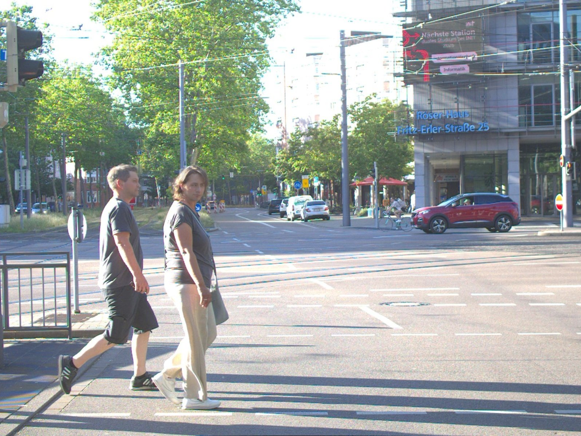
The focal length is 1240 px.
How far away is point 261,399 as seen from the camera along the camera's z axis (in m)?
9.67

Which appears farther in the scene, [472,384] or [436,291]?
[436,291]

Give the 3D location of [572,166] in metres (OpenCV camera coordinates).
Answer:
(14.09, -2.57, 62.01)

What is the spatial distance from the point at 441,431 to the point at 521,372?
295 cm

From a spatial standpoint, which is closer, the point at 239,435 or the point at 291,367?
the point at 239,435

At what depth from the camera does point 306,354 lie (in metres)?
12.3

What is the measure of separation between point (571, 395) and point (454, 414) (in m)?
1.30

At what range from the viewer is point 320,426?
837 centimetres

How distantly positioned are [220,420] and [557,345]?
18.3 feet

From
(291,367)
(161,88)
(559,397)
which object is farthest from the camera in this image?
(161,88)

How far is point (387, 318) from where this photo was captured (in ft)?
53.0

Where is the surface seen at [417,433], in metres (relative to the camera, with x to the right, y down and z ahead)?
(0.84, 1.42, 8.26)

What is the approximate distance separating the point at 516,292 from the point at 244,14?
170 feet

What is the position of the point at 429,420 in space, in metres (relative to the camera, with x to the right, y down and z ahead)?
(0.97, 1.40, 8.68)

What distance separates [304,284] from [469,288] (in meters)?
3.18

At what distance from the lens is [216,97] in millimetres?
69676

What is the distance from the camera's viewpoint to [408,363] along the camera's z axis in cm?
1173

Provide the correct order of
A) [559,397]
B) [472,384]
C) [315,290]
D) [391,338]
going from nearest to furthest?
1. [559,397]
2. [472,384]
3. [391,338]
4. [315,290]

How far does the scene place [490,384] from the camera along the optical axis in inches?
409

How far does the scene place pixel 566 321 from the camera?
15.7 meters

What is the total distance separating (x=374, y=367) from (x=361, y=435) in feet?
11.1

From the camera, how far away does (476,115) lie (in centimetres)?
6596

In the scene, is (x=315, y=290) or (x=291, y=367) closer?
(x=291, y=367)
